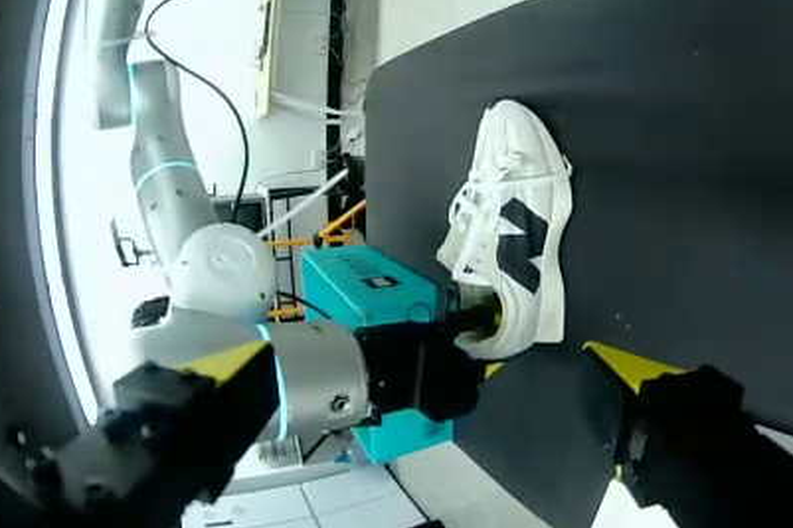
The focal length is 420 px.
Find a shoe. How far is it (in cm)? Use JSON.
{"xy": [507, 224], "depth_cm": 42.0}
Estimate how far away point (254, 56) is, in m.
2.978
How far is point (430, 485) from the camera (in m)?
2.452
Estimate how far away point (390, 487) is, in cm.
284.5
